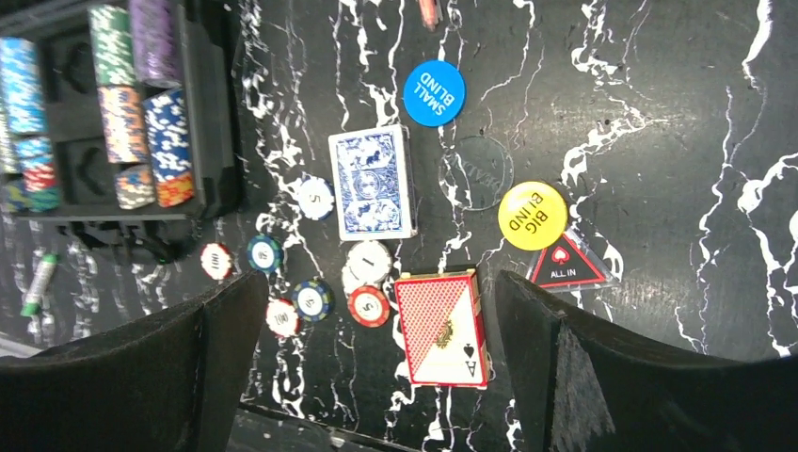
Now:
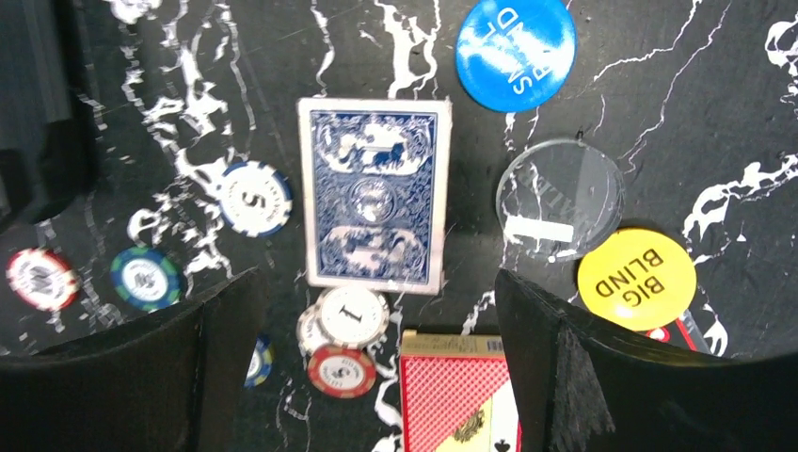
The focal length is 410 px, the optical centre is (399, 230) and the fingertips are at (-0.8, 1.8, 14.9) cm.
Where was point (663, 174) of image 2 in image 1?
[537, 147]
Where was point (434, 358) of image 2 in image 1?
[413, 281]
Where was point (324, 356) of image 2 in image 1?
[356, 294]
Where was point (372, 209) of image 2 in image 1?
[368, 189]
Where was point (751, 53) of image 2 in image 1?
[566, 68]
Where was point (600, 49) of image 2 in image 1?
[480, 83]
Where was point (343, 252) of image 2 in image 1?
[357, 217]
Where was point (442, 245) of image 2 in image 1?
[408, 206]
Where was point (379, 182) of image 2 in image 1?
[370, 173]
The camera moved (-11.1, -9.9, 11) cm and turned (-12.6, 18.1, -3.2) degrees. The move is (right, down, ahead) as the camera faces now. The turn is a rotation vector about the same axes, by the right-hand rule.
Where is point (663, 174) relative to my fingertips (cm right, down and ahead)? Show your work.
Match in image 1: (537, 147)
Lens distortion: small
Without the rotation = (537, 147) rotated by (12.6, -18.1, 3.2) degrees = (414, 59)
Shift in x = 414 - 663 = -249 px
Pixels from centre = 414 - 399 = 15 px
Depth = (focal length × move right - pixels from centre × move ahead) / shift = (410 × (-11.1) - 15 × 11) / (-249) = (-4551 - 165) / (-249) = -4716 / (-249) = 18.9 cm
Right of the camera ≈ 12.3 cm
Down from the camera ≈ -2.6 cm
From the fingertips = (right, down, depth) - fingertips = (12.3, -2.6, 18.9) - (-0.8, 1.8, 14.9) = (13.1, -4.4, 4.0) cm
Between the fingers? no
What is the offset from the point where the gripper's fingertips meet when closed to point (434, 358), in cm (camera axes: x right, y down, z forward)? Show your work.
Match in image 1: (413, 281)
Lens distortion: small
Without the rotation = (413, 281) rotated by (12.6, -18.1, 3.2) degrees = (280, 187)
Shift in y = 187 - 358 = -171 px
Pixels from centre = 187 - 230 = -43 px
Depth = (focal length × move down - pixels from centre × move ahead) / shift = (410 × (-9.9) - (-43) × 11) / (-171) = (-4059 - (-473)) / (-171) = -3586 / (-171) = 21.0 cm
Right of the camera = (x - centre x) × depth / focal length = (434 - 399) × 21.0 / 410 = 1.8 cm
Down from the camera = (y - centre y) × depth / focal length = (358 - 230) × 21.0 / 410 = 6.6 cm
From the fingertips = (right, down, depth) - fingertips = (1.8, 6.6, 21.0) - (-0.8, 1.8, 14.9) = (2.6, 4.8, 6.1) cm
Between the fingers? no
